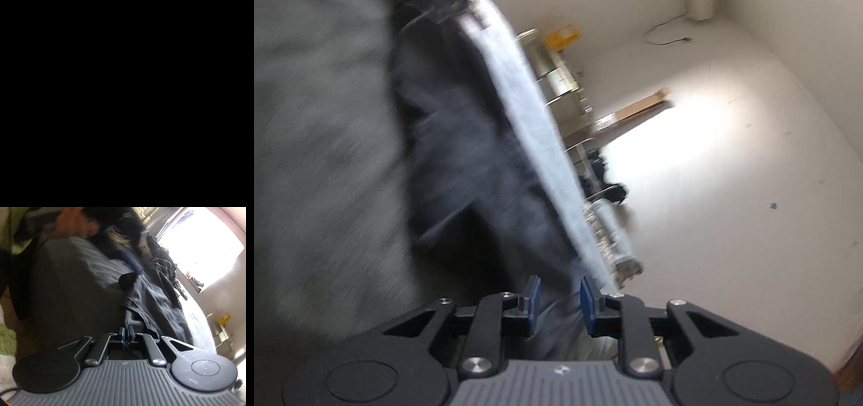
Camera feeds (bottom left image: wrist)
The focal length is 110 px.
Q1. Between point (171, 216) and point (50, 361), what's the distance? (in feet) A rough figure will do. Digits only.
A1. 9

Q2. How far from the camera would you say point (171, 216) is? (in feet) A rough figure will do. Digits only.
A2. 6

Q3. In this image, is point (149, 393) over 0.2 ft away from the camera?
A3. no

Q4. how far between point (149, 393) and point (178, 250)
(in feet) A rough figure will do. Digits only.
A4. 10

Q5. From the camera, how far is point (179, 251)? (in feet) A rough figure will do. Digits only.
A5. 8

Q6. Find the distance between point (182, 249) and the camera. (in feet) A rough figure will do. Digits only.
A6. 8

Q7. Q: distance between point (73, 351) and point (179, 251)? (in feet) A rough figure will do. Digits only.
A7. 10

Q8. Quick one: depth of point (178, 250)? (in feet) A rough figure will do. Digits only.
A8. 8

